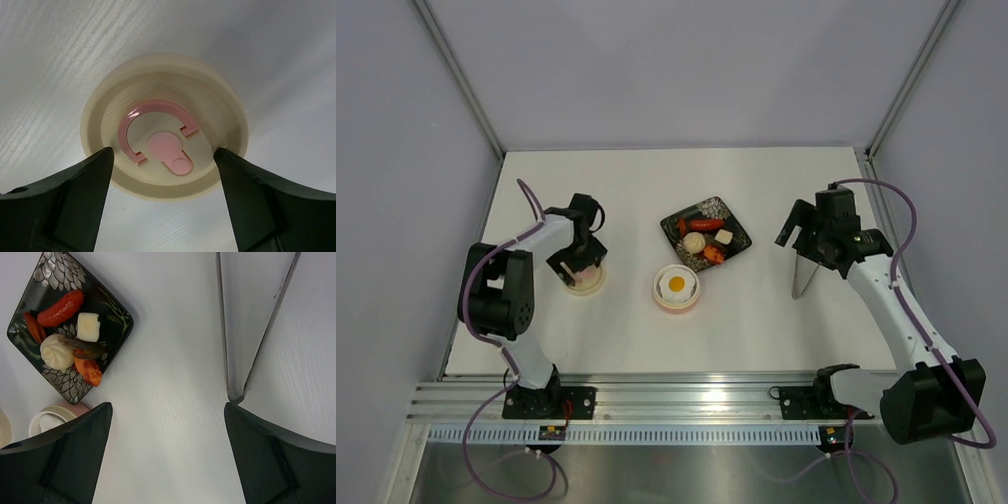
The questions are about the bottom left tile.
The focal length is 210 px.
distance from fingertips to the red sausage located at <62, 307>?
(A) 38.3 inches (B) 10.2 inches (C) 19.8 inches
(B) 10.2 inches
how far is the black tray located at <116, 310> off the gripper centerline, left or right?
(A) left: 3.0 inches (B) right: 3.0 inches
(A) left: 3.0 inches
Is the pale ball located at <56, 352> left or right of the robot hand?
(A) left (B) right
(A) left
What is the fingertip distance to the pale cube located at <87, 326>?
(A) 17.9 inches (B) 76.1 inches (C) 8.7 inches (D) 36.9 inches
(C) 8.7 inches
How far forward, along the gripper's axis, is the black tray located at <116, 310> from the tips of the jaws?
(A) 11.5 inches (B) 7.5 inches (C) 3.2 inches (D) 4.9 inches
(B) 7.5 inches
